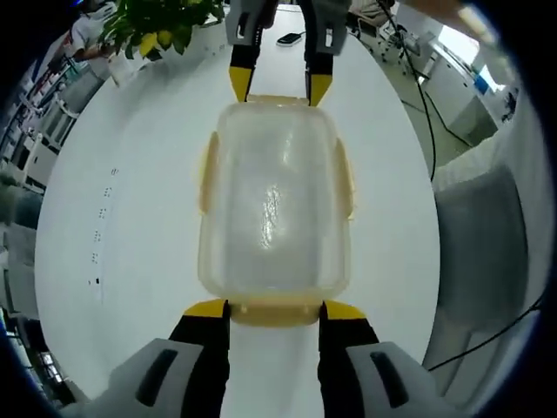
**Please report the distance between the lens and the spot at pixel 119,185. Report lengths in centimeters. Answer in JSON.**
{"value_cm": 24.4}

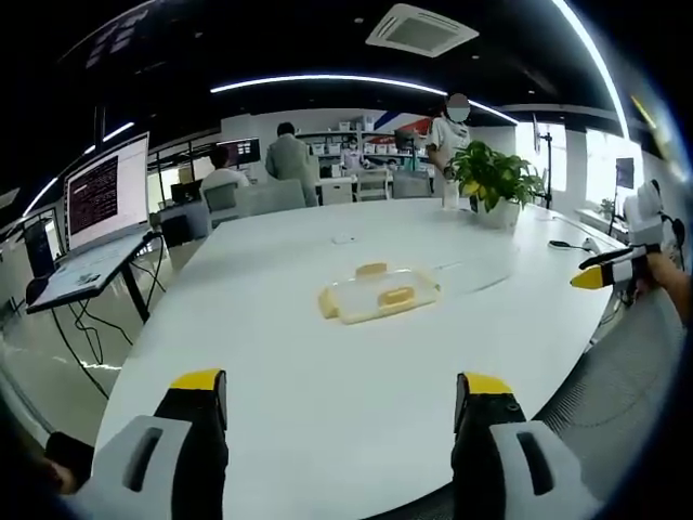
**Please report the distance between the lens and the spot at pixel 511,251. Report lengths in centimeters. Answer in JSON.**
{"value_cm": 52.1}

